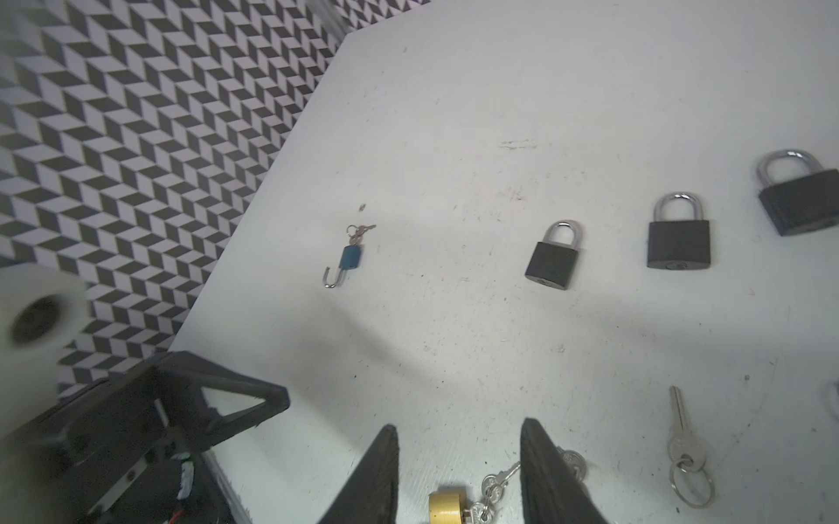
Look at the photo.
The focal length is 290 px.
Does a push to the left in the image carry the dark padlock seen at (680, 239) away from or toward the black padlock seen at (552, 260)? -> Toward.
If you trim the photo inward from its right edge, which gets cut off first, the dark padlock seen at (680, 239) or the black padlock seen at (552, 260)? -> The dark padlock.
